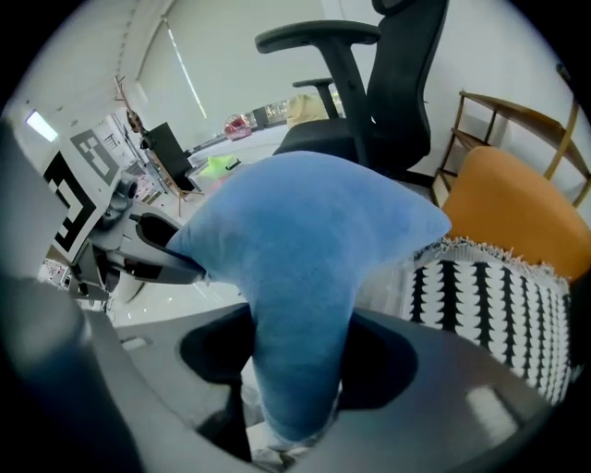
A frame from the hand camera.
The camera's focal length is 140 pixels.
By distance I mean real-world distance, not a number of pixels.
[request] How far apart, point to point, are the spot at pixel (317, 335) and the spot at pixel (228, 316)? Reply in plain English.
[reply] Looks like 4.4 centimetres.
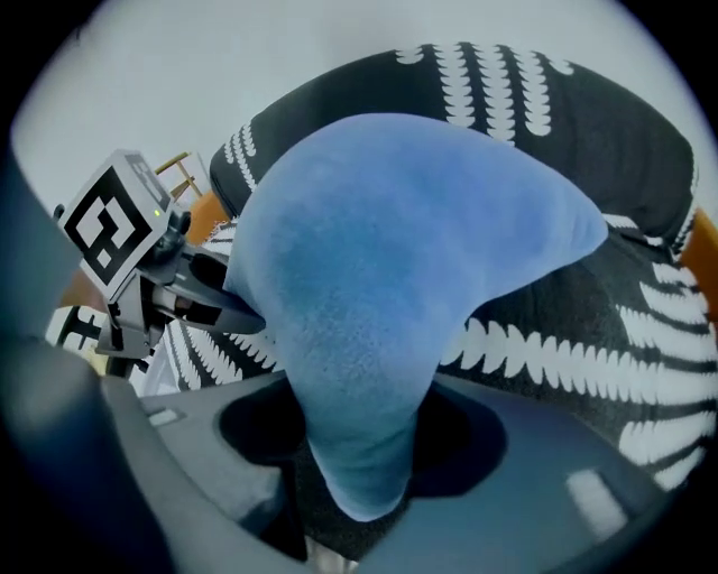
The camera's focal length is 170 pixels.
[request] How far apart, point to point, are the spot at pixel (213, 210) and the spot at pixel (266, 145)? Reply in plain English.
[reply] Looks like 36.9 centimetres.
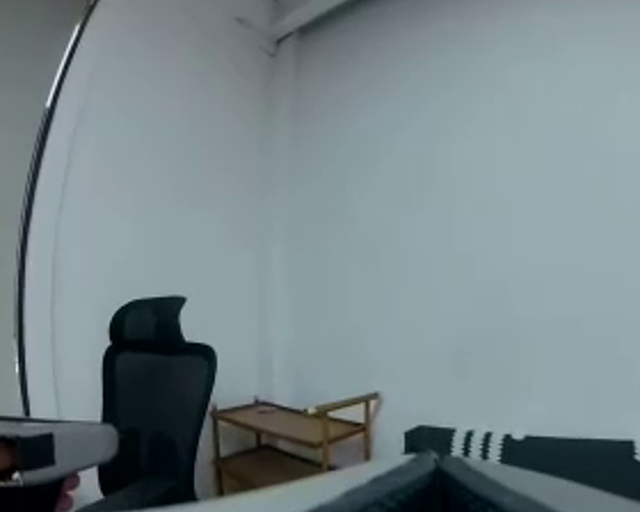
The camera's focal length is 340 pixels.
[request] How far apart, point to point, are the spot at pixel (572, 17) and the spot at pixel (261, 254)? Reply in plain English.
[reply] Looks like 180.5 centimetres.
